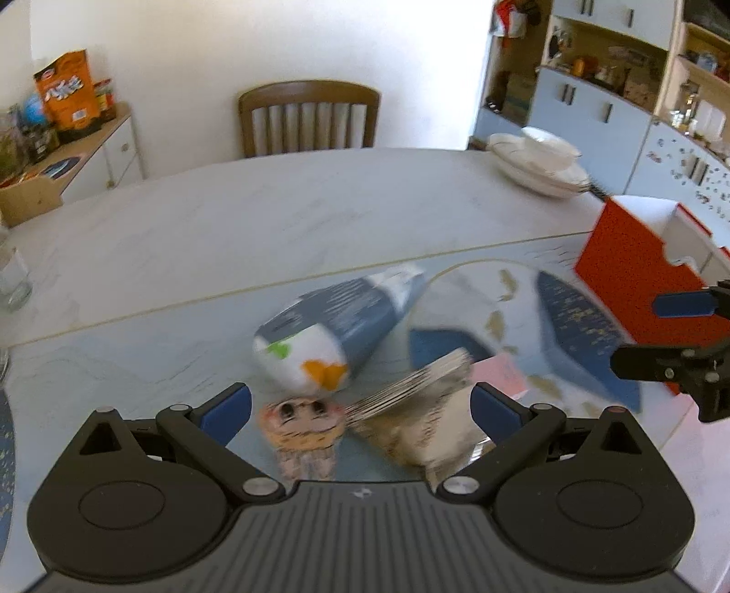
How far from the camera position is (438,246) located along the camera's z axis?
36.9cm

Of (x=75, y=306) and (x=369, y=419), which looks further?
(x=75, y=306)

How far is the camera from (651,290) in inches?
10.28

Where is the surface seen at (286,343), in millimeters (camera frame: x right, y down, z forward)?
(-42, 22, 186)

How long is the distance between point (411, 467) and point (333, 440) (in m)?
0.050

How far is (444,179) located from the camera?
49.7 cm

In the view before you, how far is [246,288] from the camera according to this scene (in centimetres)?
30.1

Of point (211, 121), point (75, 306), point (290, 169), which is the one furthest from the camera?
point (211, 121)

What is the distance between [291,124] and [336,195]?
2.536ft

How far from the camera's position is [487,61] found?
7.659ft

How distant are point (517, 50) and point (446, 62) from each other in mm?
1938

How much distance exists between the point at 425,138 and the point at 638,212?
1.091 metres

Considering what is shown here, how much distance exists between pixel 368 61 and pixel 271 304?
1074mm

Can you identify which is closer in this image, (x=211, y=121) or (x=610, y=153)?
(x=211, y=121)

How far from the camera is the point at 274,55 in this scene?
847 mm

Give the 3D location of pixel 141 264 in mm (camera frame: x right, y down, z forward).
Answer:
(-239, -43, 314)

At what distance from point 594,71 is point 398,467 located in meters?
2.882

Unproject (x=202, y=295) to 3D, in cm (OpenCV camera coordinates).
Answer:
(-14.7, -0.8, 29.0)

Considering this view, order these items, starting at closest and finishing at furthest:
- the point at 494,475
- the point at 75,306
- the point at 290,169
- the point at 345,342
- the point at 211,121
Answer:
the point at 494,475, the point at 345,342, the point at 75,306, the point at 290,169, the point at 211,121

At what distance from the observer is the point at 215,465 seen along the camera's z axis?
0.067 metres

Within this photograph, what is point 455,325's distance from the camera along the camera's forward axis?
29.0 centimetres

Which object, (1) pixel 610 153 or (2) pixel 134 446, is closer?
(2) pixel 134 446

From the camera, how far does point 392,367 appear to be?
25.6 centimetres
